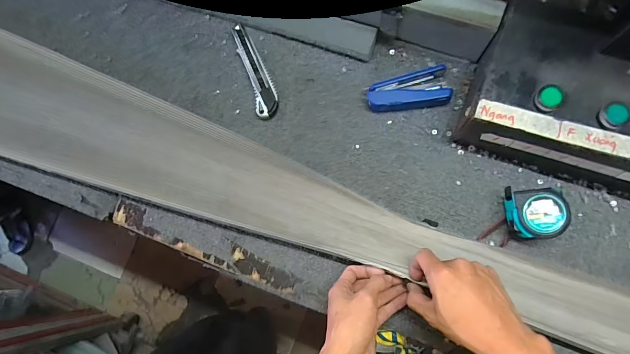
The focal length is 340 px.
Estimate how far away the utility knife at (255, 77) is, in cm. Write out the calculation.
Opposite edges: (240, 24), (269, 119)
Actual span across the view ≈ 14.7 cm
Span in pixels = √((269 − 240)² + (119 − 24)²) = 99 px
Depth = focal length × actual span ÷ span in pixels = 340 × 14.7 ÷ 99 = 50.5 cm
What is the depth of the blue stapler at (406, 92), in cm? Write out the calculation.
Opposite edges: (371, 111), (451, 88)
Actual span across the view ≈ 11.6 cm
Span in pixels = √((451 − 371)² + (111 − 88)²) = 83 px
Depth = focal length × actual span ÷ span in pixels = 340 × 11.6 ÷ 83 = 47.5 cm
